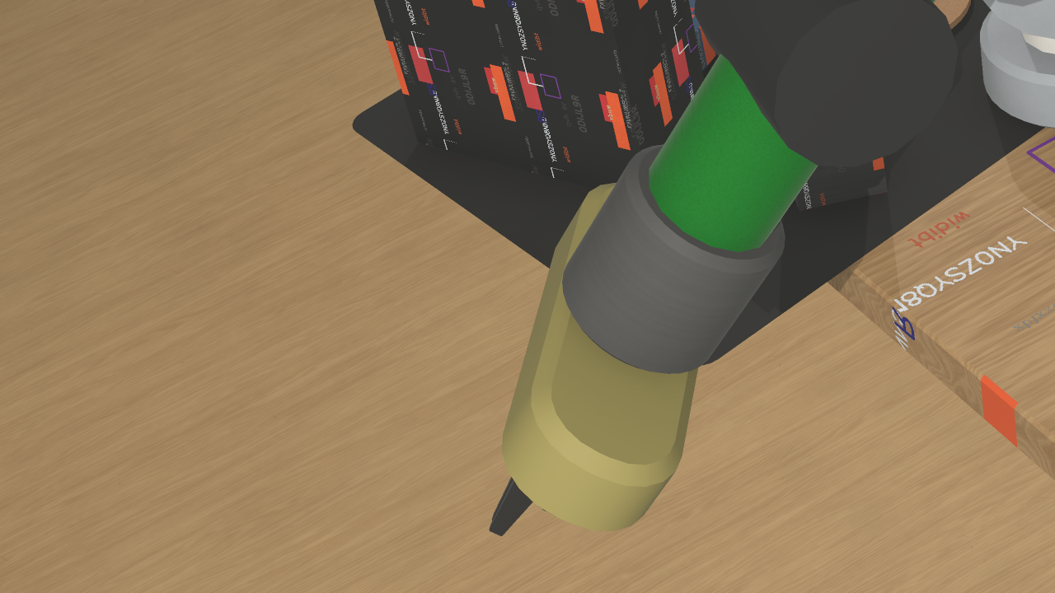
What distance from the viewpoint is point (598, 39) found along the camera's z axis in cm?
106.1

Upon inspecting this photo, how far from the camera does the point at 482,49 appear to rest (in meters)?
1.121

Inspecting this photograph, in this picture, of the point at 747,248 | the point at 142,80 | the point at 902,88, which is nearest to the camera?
the point at 902,88

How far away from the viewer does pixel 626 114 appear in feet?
3.565

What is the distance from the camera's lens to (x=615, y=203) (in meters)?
0.639

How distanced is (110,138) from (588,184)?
1553 mm

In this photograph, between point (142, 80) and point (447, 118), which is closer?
point (447, 118)

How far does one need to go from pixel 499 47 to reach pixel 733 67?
52.4cm

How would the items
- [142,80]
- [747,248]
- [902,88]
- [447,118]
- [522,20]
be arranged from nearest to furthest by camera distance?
[902,88] → [747,248] → [522,20] → [447,118] → [142,80]

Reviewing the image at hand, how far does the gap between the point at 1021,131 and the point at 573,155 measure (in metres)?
0.237

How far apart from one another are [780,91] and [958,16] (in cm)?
65.0

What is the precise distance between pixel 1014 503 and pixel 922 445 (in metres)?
0.109

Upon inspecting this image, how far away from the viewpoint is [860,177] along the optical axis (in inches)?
42.60

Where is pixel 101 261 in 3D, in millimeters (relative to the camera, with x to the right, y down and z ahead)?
(-487, -40, 2407)

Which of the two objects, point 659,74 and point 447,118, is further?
point 447,118

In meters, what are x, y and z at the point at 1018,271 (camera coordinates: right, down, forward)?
(0.239, -0.012, 1.025)

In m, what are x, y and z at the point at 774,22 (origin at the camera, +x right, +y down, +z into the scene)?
(0.067, -0.074, 0.571)

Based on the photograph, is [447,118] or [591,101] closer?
[591,101]

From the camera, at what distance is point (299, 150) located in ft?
8.162

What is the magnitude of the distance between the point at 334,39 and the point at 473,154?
1500mm

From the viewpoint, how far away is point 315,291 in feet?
7.488

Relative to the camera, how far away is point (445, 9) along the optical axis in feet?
3.663

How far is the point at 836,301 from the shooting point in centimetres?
209.5
